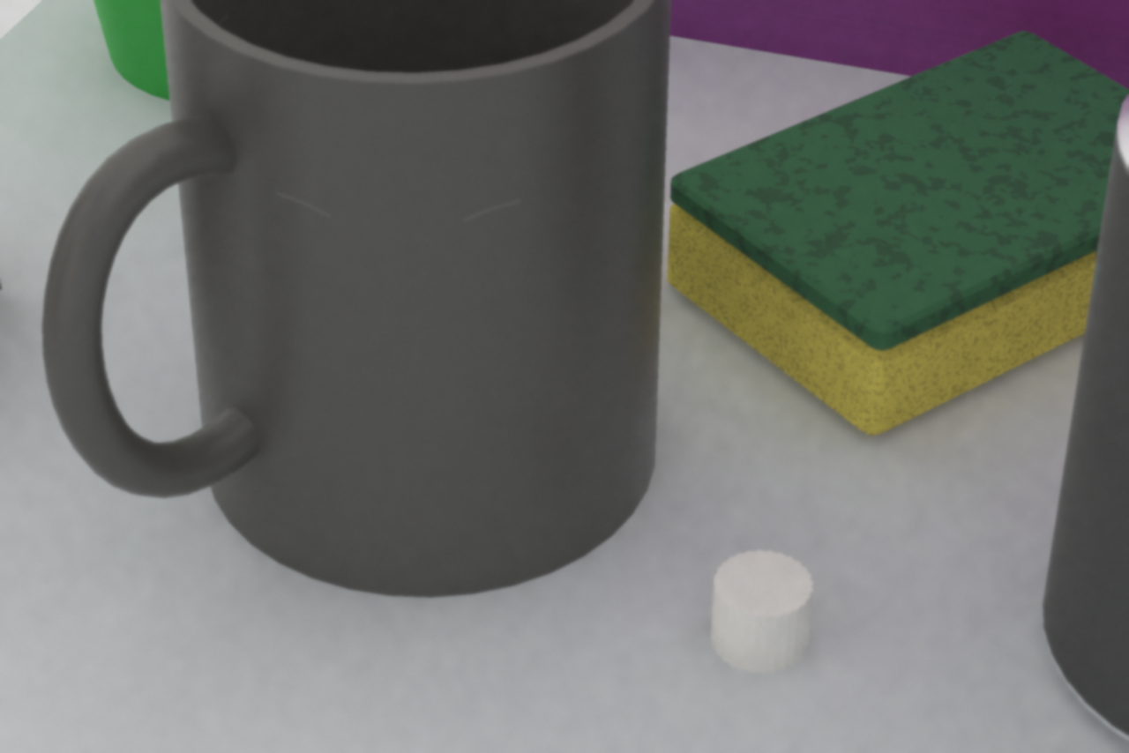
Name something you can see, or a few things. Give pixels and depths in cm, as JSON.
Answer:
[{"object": "sponge", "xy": [909, 230], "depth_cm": 53.5}]

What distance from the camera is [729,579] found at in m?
0.474

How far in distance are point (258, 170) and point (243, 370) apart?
46 mm

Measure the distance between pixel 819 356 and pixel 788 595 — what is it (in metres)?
0.072

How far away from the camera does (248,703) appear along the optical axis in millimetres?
468

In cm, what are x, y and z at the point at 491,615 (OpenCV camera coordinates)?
(-1.3, 4.3, 48.6)

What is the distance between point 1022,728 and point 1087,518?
0.042 m

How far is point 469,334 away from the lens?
0.455 m

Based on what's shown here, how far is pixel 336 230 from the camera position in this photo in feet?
1.451

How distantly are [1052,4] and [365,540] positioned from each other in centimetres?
22.5

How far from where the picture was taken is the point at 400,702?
0.469 m

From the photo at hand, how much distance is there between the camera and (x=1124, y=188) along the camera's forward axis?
1.356 ft

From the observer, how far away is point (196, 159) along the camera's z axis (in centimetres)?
43.9

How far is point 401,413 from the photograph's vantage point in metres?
0.464

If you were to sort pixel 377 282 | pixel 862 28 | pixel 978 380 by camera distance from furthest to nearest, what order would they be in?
pixel 862 28, pixel 978 380, pixel 377 282

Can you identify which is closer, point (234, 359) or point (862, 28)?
point (234, 359)

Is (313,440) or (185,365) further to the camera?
(185,365)

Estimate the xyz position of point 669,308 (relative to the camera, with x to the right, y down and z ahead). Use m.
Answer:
(0.022, -0.014, 0.561)
